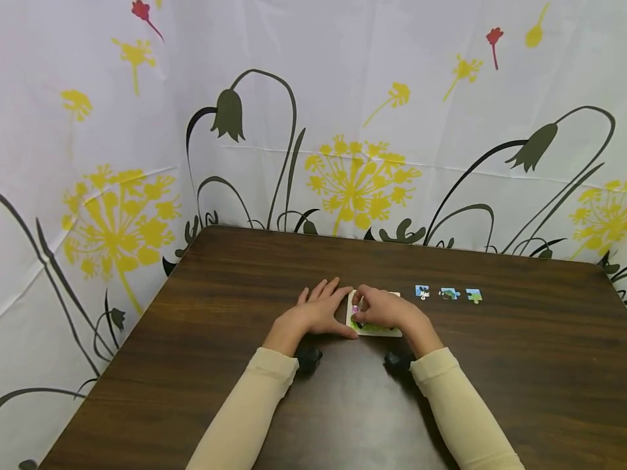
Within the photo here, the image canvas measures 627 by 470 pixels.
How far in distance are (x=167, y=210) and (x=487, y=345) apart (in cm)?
69.8

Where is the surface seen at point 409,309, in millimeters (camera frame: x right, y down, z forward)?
(164, 141, 526)

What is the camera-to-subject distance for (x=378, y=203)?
73.2 centimetres

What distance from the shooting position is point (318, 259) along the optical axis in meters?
0.761

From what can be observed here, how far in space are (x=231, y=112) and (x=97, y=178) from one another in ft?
0.840

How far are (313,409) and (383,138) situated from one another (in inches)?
22.02

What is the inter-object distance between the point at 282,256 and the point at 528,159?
585mm

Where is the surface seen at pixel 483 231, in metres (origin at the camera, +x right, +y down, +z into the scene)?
(0.417, -0.008, 0.729)

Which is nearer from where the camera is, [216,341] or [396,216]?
[216,341]

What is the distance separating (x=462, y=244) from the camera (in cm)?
77.0

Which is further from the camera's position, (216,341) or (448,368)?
(216,341)

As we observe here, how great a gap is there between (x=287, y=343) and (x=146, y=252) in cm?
38.0

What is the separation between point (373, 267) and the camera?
74.0 centimetres

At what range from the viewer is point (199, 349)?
61.3 centimetres

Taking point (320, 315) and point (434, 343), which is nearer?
point (434, 343)

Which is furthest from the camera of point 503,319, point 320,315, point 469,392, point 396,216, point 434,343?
point 396,216

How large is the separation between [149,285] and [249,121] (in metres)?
0.429

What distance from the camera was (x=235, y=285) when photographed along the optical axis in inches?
27.93

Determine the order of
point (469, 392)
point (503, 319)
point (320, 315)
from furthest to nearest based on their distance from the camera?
point (503, 319) → point (320, 315) → point (469, 392)

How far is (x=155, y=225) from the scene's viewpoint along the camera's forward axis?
689 mm

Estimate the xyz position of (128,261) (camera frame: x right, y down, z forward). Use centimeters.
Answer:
(-35.0, 5.6, 67.7)

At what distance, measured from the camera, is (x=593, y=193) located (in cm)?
61.1

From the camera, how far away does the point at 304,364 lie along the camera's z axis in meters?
0.539
